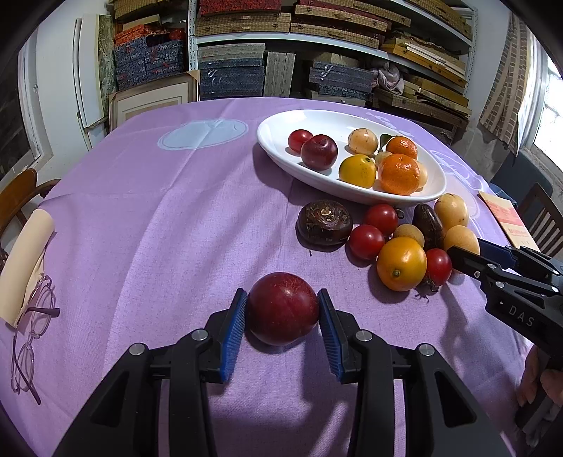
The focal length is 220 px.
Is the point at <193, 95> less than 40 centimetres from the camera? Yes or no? no
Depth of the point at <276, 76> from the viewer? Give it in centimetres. It's 101.9 centimetres away.
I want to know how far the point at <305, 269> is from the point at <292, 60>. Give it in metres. Somewhere around 1.330 metres.
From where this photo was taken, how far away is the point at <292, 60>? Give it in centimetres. Roughly 94.7 centimetres from the viewpoint.
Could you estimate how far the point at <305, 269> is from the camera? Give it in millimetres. Around 155 millimetres.
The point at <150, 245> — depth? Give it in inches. Maybe 6.2 inches.
